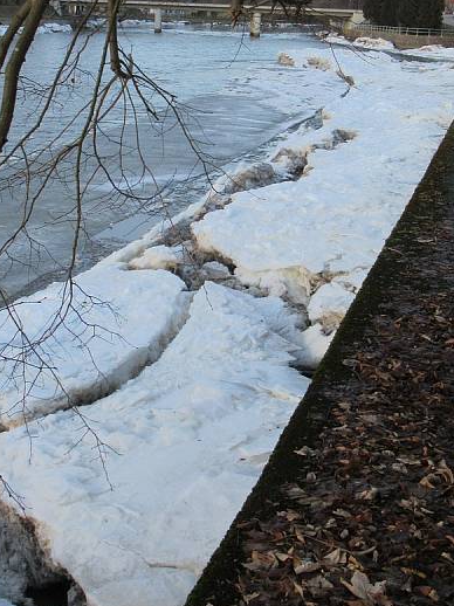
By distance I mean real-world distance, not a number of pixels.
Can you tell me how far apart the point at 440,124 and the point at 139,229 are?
8417mm

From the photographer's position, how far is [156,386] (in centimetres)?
664

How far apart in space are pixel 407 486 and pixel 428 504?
0.47 ft

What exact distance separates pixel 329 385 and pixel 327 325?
10.6ft

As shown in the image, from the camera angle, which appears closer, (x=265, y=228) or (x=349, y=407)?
(x=349, y=407)

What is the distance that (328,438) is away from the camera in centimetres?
378

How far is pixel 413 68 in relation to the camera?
40.1 meters

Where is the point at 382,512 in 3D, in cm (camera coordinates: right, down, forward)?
(58, 78, 325)

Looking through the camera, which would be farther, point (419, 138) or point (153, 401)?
point (419, 138)

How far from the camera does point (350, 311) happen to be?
5244 millimetres

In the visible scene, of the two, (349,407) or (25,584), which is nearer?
(349,407)

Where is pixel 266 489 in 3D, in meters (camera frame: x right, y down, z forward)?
(0.16, 0.75, 3.46)

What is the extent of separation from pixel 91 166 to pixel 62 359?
810 cm

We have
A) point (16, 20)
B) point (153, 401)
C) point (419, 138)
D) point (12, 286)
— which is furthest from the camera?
point (419, 138)

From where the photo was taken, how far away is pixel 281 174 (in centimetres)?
1560

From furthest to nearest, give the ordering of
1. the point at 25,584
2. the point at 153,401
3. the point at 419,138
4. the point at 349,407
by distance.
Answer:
the point at 419,138
the point at 153,401
the point at 25,584
the point at 349,407

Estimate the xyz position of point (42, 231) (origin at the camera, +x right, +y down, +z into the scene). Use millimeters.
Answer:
(-2688, -1049, 12227)

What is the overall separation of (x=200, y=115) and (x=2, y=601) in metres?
21.3

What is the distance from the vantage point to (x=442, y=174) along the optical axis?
385 inches

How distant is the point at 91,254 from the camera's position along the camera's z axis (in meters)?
11.4

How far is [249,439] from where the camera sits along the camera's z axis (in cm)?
575

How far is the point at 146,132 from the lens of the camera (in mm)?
19917

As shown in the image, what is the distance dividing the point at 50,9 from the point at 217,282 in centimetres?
586
